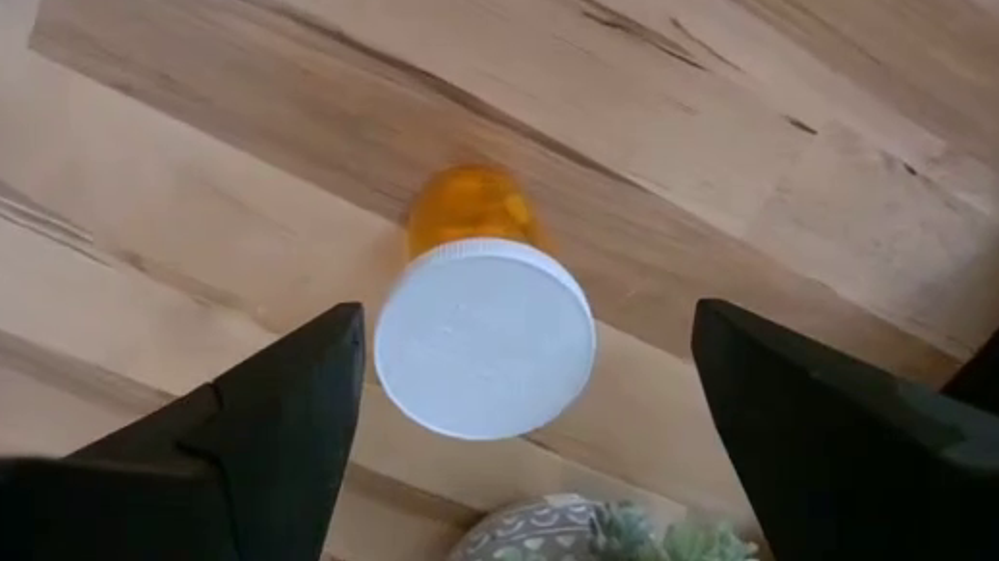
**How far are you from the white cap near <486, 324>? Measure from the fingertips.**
Approx. 1.9 centimeters

